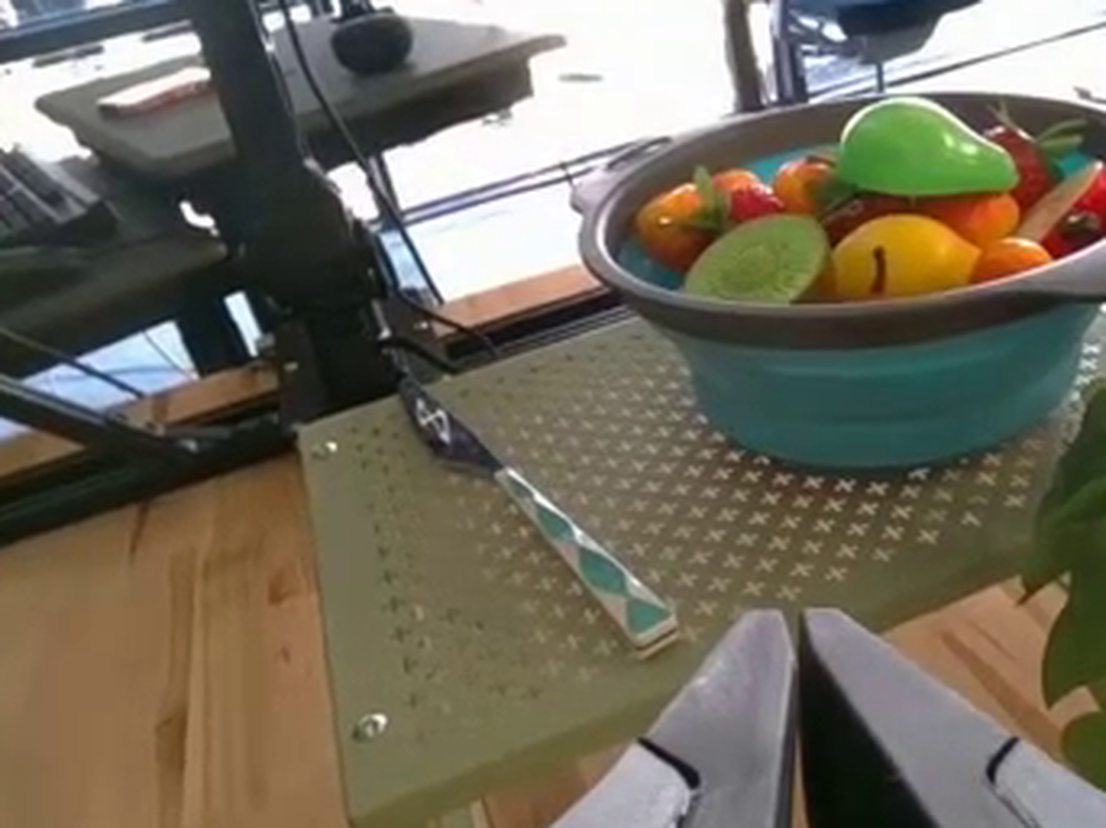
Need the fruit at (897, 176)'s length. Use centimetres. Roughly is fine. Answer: About 5 cm.
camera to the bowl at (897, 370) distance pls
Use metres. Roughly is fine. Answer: That's 0.30 m.
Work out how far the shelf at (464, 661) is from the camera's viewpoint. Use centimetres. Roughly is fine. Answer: Its depth is about 31 cm.
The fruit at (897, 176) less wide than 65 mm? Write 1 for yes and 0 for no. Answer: 1
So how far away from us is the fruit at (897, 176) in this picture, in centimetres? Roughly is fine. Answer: Maybe 35 cm.
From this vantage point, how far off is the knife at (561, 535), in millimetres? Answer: 338 mm from the camera.
